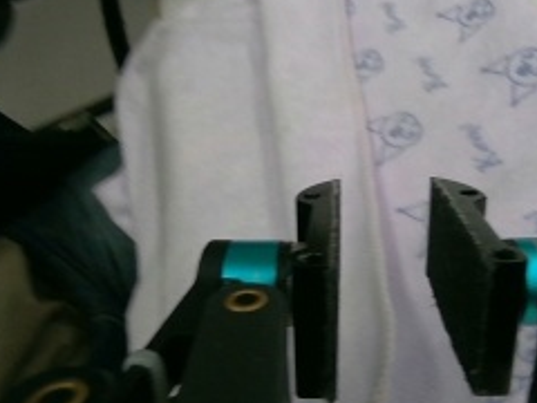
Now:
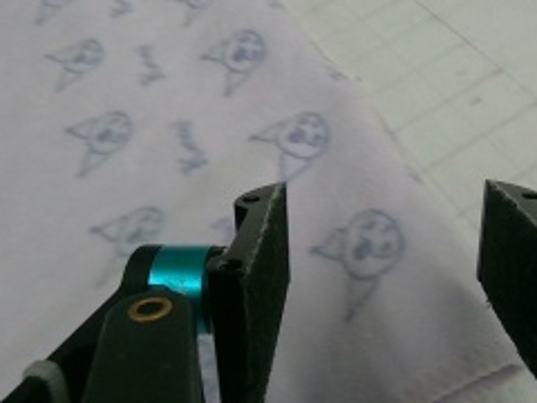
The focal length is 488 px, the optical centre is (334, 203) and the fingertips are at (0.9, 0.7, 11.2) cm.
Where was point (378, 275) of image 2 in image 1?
out of view
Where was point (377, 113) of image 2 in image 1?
out of view
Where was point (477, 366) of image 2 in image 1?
out of view
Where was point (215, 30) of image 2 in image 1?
[494, 46]
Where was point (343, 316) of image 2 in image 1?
out of view
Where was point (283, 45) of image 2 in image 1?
out of view
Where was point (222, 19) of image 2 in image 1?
[500, 37]
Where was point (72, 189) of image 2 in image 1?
[373, 174]
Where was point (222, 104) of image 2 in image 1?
[510, 112]
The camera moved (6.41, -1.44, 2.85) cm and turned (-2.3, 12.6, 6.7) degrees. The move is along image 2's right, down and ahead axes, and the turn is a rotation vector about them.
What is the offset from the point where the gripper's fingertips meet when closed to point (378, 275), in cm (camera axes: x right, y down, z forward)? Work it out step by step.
In image 1: out of view, so can't triangulate
Depth by eye ~ 13.7 cm
Right of the camera = (x - centre x) * depth / focal length = (378 - 334) * 13.7 / 488 = 1.2 cm
Down from the camera = (y - centre y) * depth / focal length = (275 - 203) * 13.7 / 488 = 2.0 cm
From the fingertips = (right, down, depth) - fingertips = (1.2, 2.0, 13.7) - (0.9, 0.7, 11.2) = (0.3, 1.3, 2.5) cm
Between the fingers? no
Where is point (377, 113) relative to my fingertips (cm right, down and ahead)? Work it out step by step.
In image 1: out of view, so can't triangulate
Depth by eye ~ 16.9 cm
Right of the camera = (x - centre x) * depth / focal length = (377 - 334) * 16.9 / 488 = 1.5 cm
Down from the camera = (y - centre y) * depth / focal length = (113 - 203) * 16.9 / 488 = -3.1 cm
From the fingertips = (right, down, depth) - fingertips = (1.5, -3.1, 16.9) - (0.9, 0.7, 11.2) = (0.6, -3.8, 5.7) cm
Between the fingers? no
